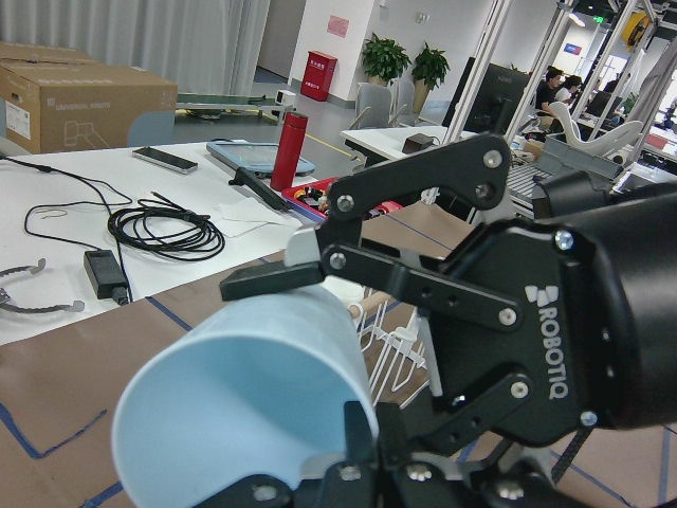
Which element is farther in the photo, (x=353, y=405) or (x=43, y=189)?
(x=43, y=189)

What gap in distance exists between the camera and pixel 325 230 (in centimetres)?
16.7

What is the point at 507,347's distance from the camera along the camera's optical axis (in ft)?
0.55

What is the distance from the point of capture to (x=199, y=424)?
0.591 ft

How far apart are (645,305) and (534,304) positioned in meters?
0.03

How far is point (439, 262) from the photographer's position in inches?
7.03

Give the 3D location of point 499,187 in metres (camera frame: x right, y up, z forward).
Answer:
(0.051, 0.021, 0.159)

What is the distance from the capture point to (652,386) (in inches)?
5.57

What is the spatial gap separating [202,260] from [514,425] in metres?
0.88

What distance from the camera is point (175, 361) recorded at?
0.17m

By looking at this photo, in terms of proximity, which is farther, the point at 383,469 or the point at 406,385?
the point at 406,385

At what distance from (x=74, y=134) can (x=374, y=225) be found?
2.16 m

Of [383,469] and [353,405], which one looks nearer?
[383,469]

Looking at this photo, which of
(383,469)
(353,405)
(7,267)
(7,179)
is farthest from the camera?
(7,179)

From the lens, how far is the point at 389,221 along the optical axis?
1236 millimetres

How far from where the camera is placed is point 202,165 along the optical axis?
1402 mm

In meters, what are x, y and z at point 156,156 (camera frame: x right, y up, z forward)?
(-0.513, 0.267, 1.343)

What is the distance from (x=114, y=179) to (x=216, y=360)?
1.12 meters

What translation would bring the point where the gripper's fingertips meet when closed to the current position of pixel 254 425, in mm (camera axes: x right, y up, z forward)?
(-47, -11, 36)

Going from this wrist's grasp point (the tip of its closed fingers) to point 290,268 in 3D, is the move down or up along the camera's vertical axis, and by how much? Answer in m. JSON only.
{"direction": "up", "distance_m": 0.053}

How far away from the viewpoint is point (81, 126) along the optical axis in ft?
8.65

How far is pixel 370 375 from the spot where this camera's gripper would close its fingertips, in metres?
0.56

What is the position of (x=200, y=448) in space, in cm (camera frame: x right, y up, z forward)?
(-5.1, -7.0, 17.6)

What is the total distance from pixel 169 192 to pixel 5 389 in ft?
2.44

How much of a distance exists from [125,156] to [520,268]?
1.34 metres

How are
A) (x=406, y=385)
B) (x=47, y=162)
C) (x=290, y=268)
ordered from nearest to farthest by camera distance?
(x=290, y=268) < (x=406, y=385) < (x=47, y=162)

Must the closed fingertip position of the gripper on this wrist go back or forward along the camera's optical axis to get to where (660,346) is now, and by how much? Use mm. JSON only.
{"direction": "back", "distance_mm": 22}
